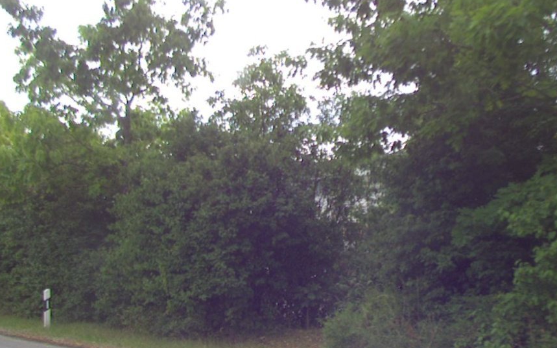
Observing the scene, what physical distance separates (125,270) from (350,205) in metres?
5.21

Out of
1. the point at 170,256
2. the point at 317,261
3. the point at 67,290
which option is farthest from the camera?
the point at 67,290

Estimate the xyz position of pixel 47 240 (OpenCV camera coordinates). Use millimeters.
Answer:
(-5821, 1643, 16316)

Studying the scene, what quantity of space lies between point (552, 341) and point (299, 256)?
729cm

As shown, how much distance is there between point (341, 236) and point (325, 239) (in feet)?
1.52

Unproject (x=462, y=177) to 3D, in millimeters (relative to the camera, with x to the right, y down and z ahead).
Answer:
(2649, 56, 9323)

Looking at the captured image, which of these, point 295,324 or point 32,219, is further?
point 32,219

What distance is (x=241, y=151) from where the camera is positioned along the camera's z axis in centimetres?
1281

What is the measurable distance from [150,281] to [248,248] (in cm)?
260

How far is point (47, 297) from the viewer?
53.5ft

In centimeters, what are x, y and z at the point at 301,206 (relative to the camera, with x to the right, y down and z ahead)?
(46, 63, 1271)

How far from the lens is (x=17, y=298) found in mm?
17360

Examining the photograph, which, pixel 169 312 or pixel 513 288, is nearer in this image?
pixel 513 288

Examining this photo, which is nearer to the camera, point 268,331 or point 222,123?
point 268,331

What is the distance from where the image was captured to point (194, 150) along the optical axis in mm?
14501

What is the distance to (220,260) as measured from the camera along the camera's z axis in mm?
12176

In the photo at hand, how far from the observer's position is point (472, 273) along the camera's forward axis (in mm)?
9196

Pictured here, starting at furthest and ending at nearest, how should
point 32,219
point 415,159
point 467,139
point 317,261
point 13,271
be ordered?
point 13,271
point 32,219
point 317,261
point 415,159
point 467,139

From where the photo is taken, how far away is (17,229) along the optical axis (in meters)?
17.1

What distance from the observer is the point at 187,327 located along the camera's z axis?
41.2 ft

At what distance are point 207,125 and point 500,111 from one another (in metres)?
7.33

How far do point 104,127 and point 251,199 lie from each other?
256 inches

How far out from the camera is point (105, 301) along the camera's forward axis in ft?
47.2
